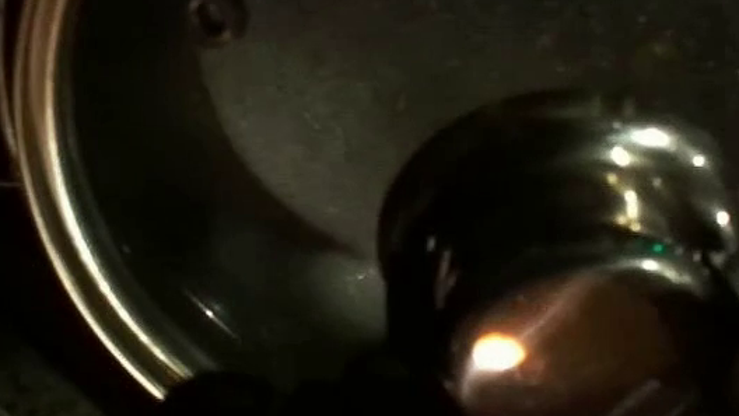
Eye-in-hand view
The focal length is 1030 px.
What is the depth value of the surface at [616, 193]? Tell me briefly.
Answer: About 13.9 centimetres from the camera.
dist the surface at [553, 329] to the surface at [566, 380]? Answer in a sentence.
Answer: My estimate is 0.9 centimetres.
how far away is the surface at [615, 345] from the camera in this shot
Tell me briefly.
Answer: Somewhere near 13.8 centimetres.
